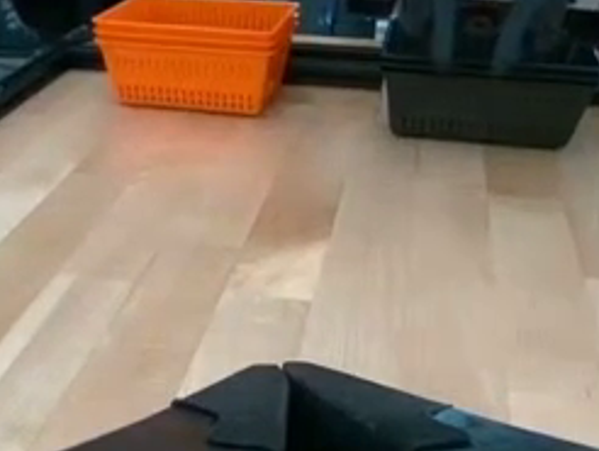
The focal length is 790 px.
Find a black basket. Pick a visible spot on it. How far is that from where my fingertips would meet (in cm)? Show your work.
Where the fingertips would meet: at (284, 404), depth: about 11.0 cm
Black basket: at (485, 106), depth: about 58.4 cm
Forward = object depth - fingertip depth = 58.4 - 11.0 = 47.4 cm
Right of the fingertips: about 19.4 cm
Down from the fingertips: about -13.8 cm
Straight-line distance = sqrt(forward^2 + right^2 + down^2) = sqrt(47.4^2 + 19.4^2 + (-13.8)^2) = 53.0 cm
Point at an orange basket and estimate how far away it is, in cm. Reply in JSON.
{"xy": [198, 54], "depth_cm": 66.0}
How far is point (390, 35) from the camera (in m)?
0.554
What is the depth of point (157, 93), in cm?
69.3
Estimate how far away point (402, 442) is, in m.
0.064
